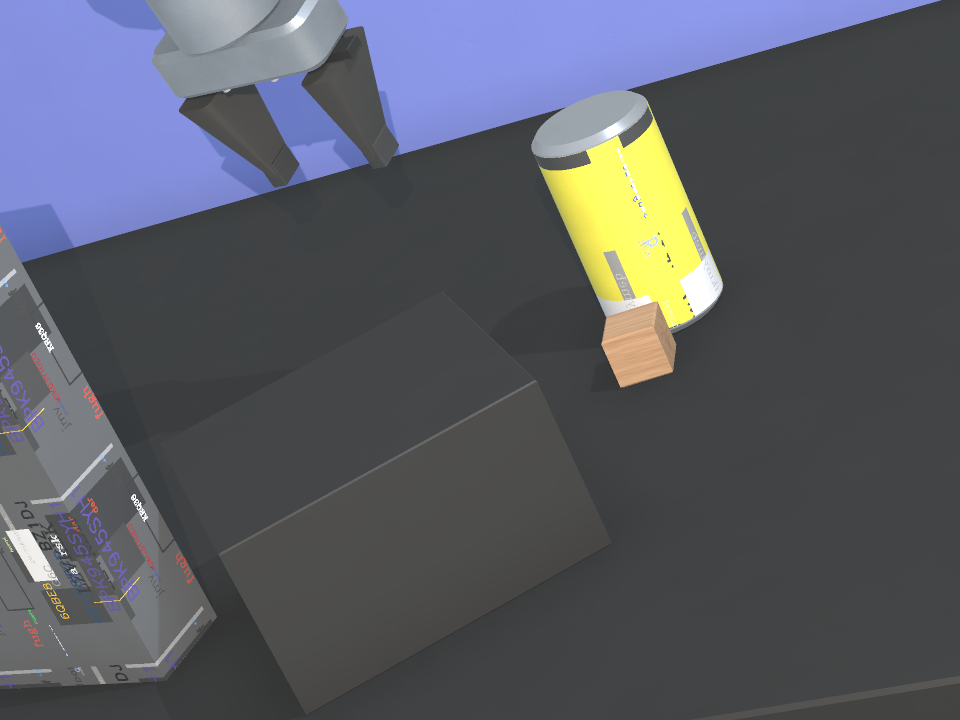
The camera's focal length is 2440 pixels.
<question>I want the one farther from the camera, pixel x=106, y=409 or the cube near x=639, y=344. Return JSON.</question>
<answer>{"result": "pixel x=106, y=409"}</answer>
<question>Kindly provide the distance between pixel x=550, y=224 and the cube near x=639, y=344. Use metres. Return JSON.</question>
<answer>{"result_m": 0.26}</answer>
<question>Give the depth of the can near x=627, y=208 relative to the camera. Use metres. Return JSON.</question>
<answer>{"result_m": 1.28}</answer>
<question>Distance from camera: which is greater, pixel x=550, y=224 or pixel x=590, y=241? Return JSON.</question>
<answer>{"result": "pixel x=550, y=224"}</answer>
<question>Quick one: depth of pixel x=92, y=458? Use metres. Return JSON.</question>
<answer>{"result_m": 1.18}</answer>
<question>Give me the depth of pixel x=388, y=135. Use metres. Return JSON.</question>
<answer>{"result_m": 1.32}</answer>
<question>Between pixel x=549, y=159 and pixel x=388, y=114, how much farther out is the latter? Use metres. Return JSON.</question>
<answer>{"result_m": 0.45}</answer>
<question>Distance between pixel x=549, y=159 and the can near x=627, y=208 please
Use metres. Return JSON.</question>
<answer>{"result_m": 0.05}</answer>
